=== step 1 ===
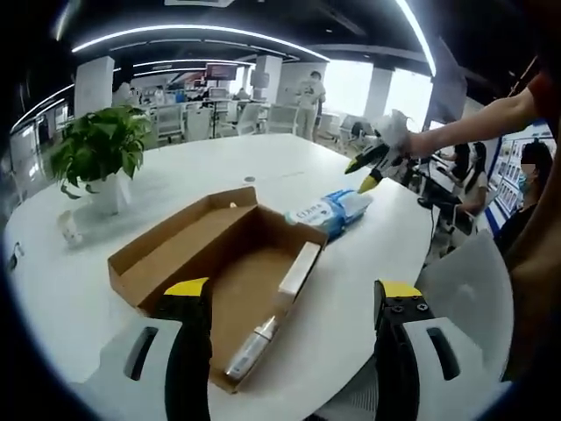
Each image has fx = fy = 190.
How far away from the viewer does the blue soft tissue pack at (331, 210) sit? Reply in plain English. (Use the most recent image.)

The blue soft tissue pack at (331, 210) sits about 0.429 metres away.

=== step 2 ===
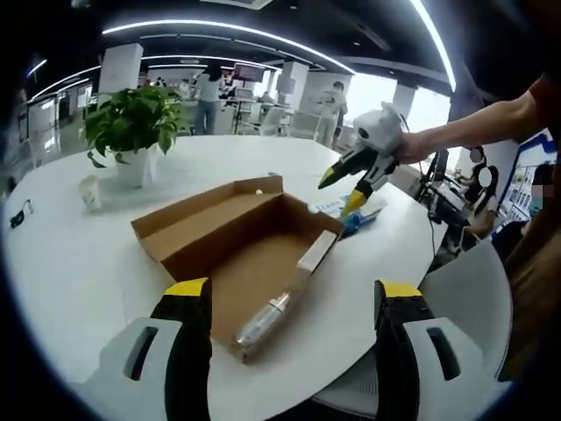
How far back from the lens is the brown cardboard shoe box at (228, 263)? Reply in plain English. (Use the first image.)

It's 0.326 metres away.

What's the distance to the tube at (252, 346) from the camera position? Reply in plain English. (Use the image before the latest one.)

Maybe 0.191 metres.

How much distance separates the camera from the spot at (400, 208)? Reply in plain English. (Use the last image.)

Approximately 0.709 metres.

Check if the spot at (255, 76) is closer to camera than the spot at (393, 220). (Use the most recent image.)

no

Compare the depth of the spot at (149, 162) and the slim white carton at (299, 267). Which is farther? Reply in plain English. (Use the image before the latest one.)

That would be the spot at (149, 162).

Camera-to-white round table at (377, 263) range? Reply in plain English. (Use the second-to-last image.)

Roughly 0.392 metres.

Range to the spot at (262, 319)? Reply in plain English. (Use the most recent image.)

I'd estimate 0.217 metres.

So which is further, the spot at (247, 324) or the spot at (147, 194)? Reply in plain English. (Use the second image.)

The spot at (147, 194) is the farther one.

